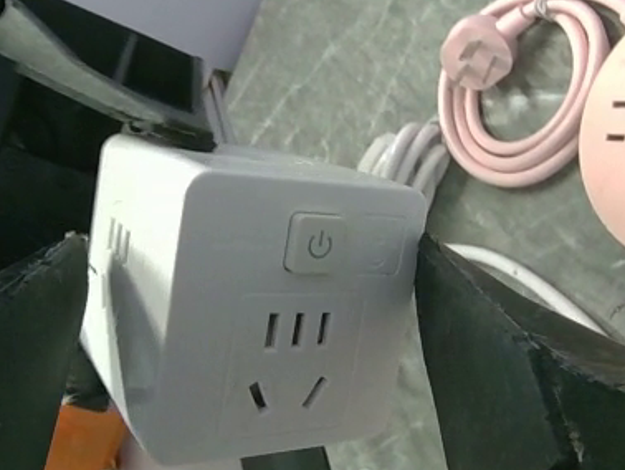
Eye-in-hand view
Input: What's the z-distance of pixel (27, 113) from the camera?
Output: 21.1 centimeters
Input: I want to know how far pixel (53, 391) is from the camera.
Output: 12.7 centimeters
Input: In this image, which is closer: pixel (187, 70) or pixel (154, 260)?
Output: Pixel (154, 260)
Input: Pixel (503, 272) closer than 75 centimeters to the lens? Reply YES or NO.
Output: YES
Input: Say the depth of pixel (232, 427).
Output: 12.9 centimeters
